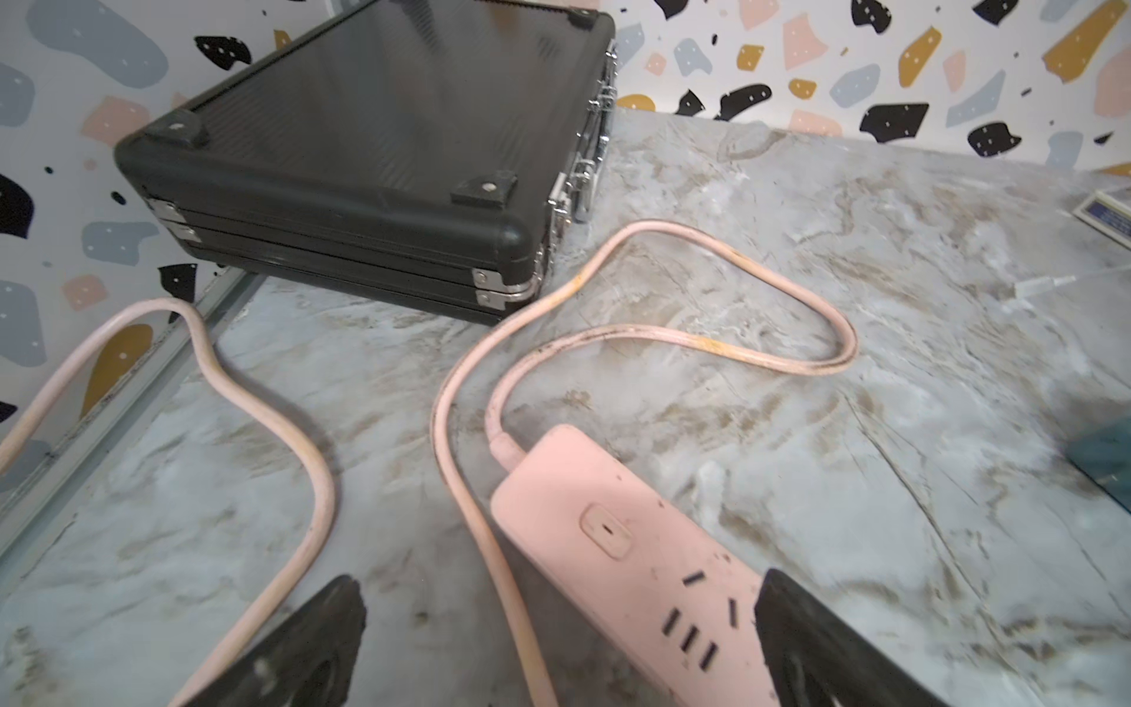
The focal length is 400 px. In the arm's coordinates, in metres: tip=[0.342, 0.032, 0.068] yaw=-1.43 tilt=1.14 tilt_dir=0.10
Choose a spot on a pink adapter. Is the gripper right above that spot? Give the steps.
Pink adapter: pixel (657, 585)
Going straight down, the gripper lands at: (547, 628)
Error right in the image ≈ 0.033 m
Error up in the image ≈ 0.007 m
Image right, in the arm's axes = (cos(yaw), sin(yaw)) = (cos(-1.43), sin(-1.43)) = (0.140, -0.990)
Image up, in the arm's axes = (-sin(yaw), cos(yaw)) = (0.990, 0.140)
Move = error right × image right + error up × image up = 0.033 × (0.140, -0.990) + 0.007 × (0.990, 0.140) = (0.012, -0.032) m
Goal = tip + move = (0.342, 0.032) + (0.012, -0.032) = (0.354, 0.000) m
Distance to move = √(0.012² + (-0.032)²) = 0.034 m
Lined up (within 0.02 m)? 0.034 ≥ 0.02, so no
